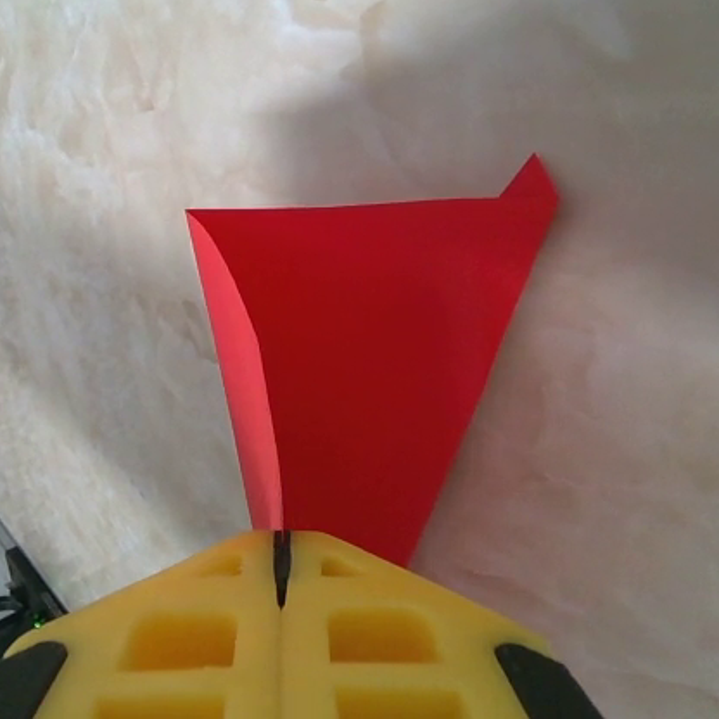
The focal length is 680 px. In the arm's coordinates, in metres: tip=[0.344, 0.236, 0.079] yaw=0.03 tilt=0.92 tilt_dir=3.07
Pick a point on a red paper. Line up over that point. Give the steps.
Red paper: pixel (393, 339)
Spot straight below the gripper: (557, 415)
Offset right in the picture ≈ -0.016 m
Offset up in the picture ≈ 0.019 m
Picture right, in the arm's axes = (cos(yaw), sin(yaw)) = (cos(0.03), sin(0.03)) = (1.000, 0.030)
Picture up, in the arm's axes = (-sin(yaw), cos(yaw)) = (-0.030, 1.000)
Move = offset right * picture right + offset up * picture up = -0.016 * (1.000, 0.030) + 0.019 * (-0.030, 1.000) = (-0.017, 0.019) m
New position = tip + move = (0.344, 0.236) + (-0.017, 0.019) = (0.327, 0.255) m
Length of the move = sqrt((-0.017)^2 + 0.019^2) = 0.025 m
Lined up before moving (within 0.02 m)? 0.025 >= 0.02, so no
